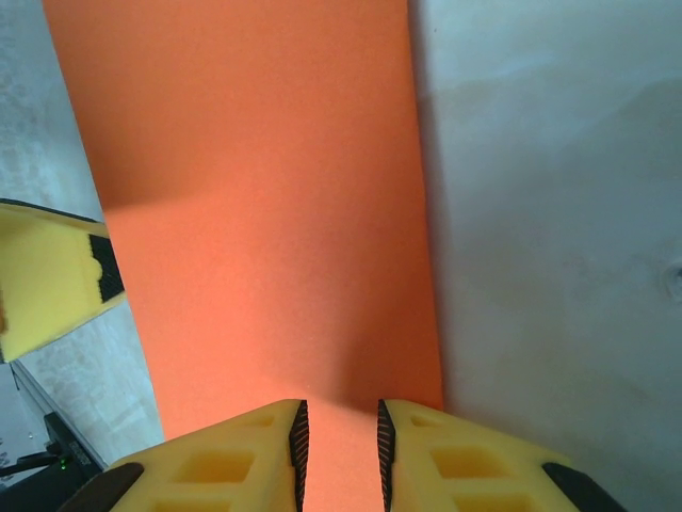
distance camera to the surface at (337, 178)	88 mm.
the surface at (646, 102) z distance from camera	57 mm.
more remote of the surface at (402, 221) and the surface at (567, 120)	The surface at (402, 221).
